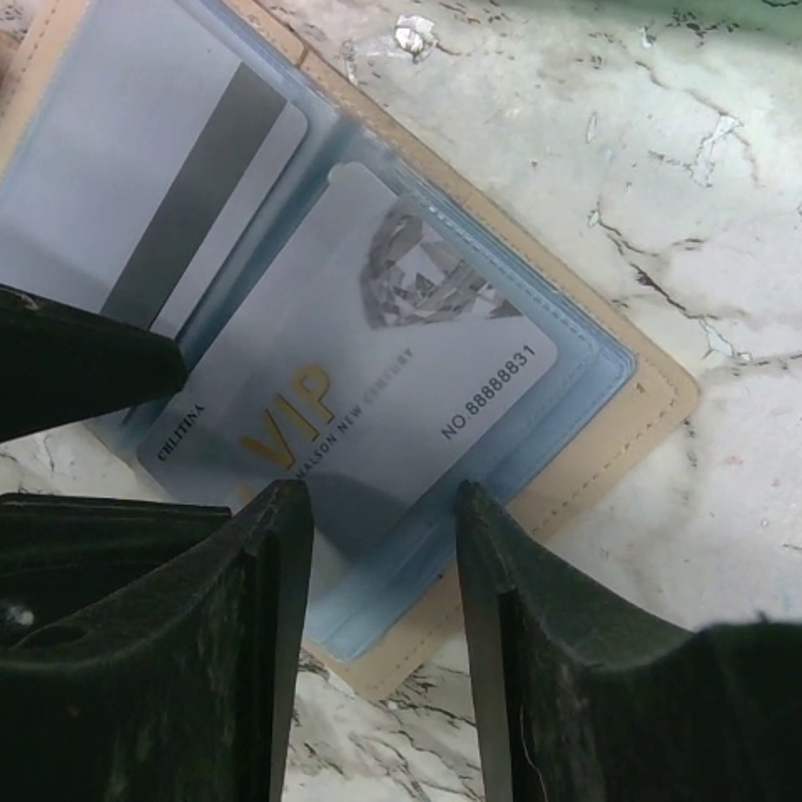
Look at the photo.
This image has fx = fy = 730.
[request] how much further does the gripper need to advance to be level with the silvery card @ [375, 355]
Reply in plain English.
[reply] Projected onto the approach axis, the distance from the fingertips to the silvery card @ [375, 355] comes to 2.2 centimetres.
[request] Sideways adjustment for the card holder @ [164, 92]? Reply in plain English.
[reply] Laterally, the card holder @ [164, 92] lies away from the gripper tips by 4.7 centimetres left.
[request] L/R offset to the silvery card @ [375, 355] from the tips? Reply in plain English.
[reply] To line the gripper up with the silvery card @ [375, 355], it needs to move 0.1 centimetres left.
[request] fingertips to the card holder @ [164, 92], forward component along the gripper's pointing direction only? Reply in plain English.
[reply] The forward offset of the card holder @ [164, 92] from the gripper's fingertips along the tool axis is 7.0 centimetres.
